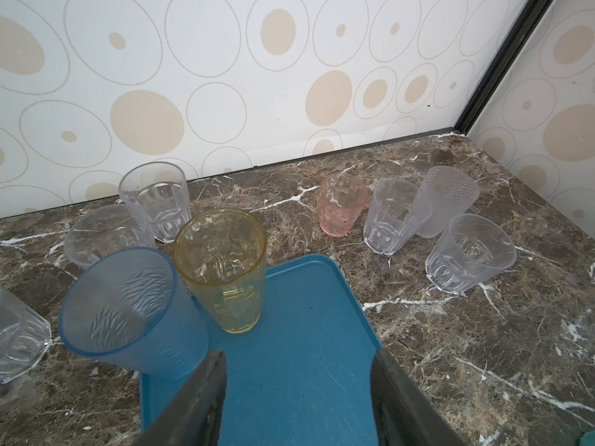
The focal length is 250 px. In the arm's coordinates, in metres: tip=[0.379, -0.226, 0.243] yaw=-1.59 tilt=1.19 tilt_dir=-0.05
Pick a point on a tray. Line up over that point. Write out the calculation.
Tray: at (298, 398)
Spot straight below the gripper: (278, 427)
Offset right in the picture ≈ 0.022 m
Offset up in the picture ≈ 0.024 m
Picture right, in the arm's axes = (cos(yaw), sin(yaw)) = (cos(-1.59), sin(-1.59)) = (-0.019, -1.000)
Picture up, in the arm's axes = (-sin(yaw), cos(yaw)) = (1.000, -0.019)
Move = offset right · picture right + offset up · picture up = 0.022 · (-0.019, -1.000) + 0.024 · (1.000, -0.019) = (0.024, -0.022) m
New position = tip + move = (0.379, -0.226) + (0.024, -0.022) = (0.403, -0.248) m
Distance to move = √(0.024² + (-0.022)²) = 0.033 m
Lined up already (within 0.02 m)? 0.033 ≥ 0.02, so no
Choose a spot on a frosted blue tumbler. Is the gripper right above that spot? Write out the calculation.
Frosted blue tumbler: at (130, 321)
Spot straight below the gripper: (278, 427)
Offset right in the picture ≈ -0.148 m
Offset up in the picture ≈ 0.072 m
Picture right, in the arm's axes = (cos(yaw), sin(yaw)) = (cos(-1.59), sin(-1.59)) = (-0.019, -1.000)
Picture up, in the arm's axes = (-sin(yaw), cos(yaw)) = (1.000, -0.019)
Move = offset right · picture right + offset up · picture up = -0.148 · (-0.019, -1.000) + 0.072 · (1.000, -0.019) = (0.075, 0.147) m
New position = tip + move = (0.379, -0.226) + (0.075, 0.147) = (0.454, -0.079) m
Distance to move = √(0.075² + 0.147²) = 0.165 m
Lined up (within 0.02 m)? 0.165 ≥ 0.02, so no
